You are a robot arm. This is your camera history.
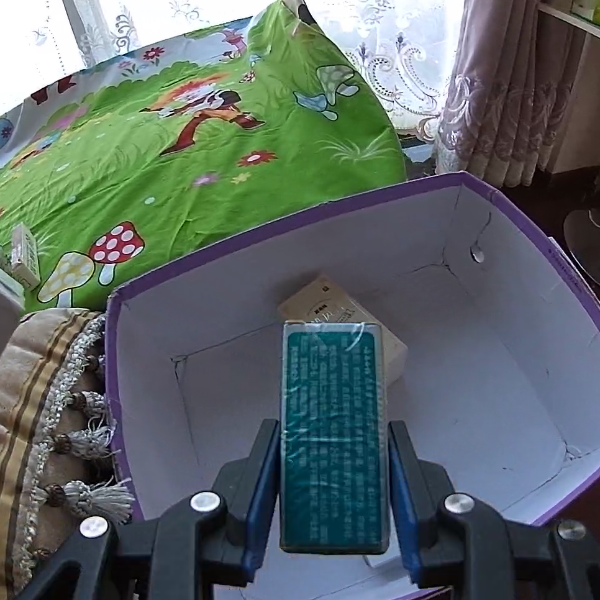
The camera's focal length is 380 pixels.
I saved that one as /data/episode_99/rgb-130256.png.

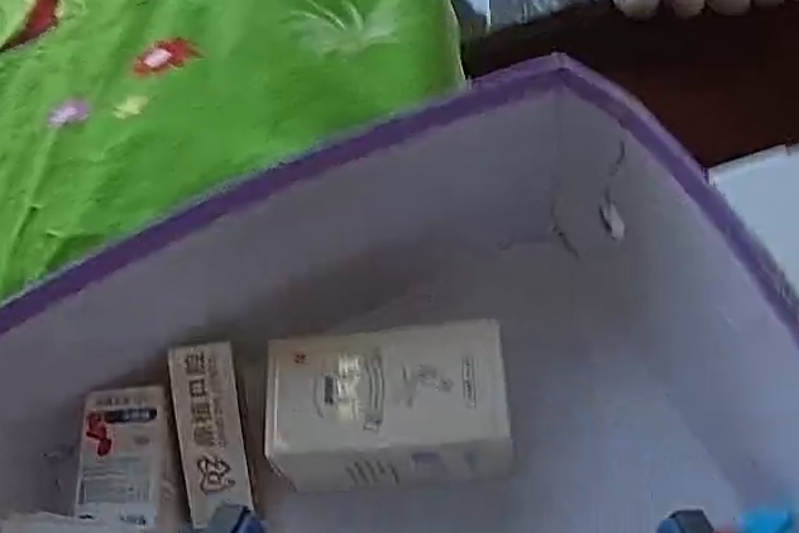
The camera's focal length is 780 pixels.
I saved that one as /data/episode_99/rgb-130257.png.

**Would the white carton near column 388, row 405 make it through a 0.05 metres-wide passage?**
No

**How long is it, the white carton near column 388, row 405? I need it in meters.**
0.095 metres

